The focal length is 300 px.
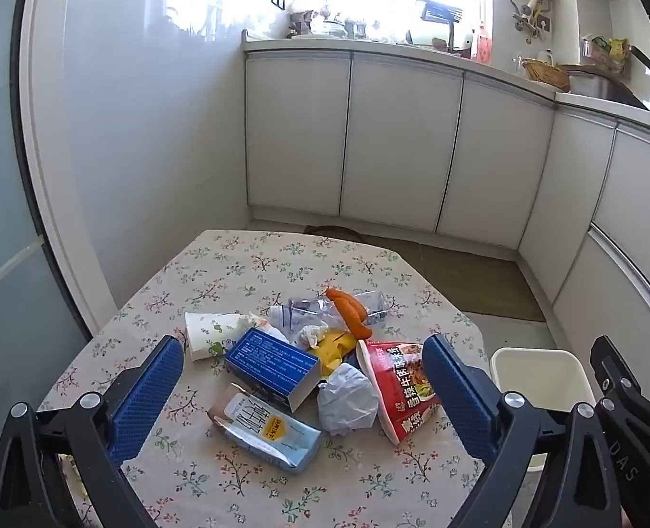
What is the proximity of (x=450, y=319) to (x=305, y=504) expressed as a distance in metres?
0.37

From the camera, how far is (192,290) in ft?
1.58

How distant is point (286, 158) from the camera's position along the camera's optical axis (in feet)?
3.54

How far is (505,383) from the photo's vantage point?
0.44m

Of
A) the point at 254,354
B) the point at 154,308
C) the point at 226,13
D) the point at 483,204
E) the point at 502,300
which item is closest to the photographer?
the point at 254,354

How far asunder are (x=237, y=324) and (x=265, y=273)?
0.15 metres

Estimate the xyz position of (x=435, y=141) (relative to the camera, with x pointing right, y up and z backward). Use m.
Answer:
(0.401, 0.430, -0.937)

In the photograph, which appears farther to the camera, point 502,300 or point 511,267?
point 511,267

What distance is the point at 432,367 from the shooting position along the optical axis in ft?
0.34

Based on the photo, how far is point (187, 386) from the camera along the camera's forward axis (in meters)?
0.33

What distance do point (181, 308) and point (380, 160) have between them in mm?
852

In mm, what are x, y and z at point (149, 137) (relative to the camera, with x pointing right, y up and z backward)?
(-412, 302, -563)

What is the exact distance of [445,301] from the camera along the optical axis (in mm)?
530

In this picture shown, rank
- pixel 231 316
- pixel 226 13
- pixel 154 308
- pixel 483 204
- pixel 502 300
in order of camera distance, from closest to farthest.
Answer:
pixel 231 316 → pixel 154 308 → pixel 226 13 → pixel 502 300 → pixel 483 204

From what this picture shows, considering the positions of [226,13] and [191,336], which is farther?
[226,13]

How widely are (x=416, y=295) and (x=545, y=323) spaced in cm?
71.1

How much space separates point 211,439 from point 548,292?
105.4 centimetres

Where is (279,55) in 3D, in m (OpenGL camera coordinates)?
(-0.150, 0.746, -0.858)

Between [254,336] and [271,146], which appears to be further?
[271,146]

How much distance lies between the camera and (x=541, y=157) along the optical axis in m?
0.85

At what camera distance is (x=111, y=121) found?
17.00 inches

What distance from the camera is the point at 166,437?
0.855 feet

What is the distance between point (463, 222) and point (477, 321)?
16.75 inches
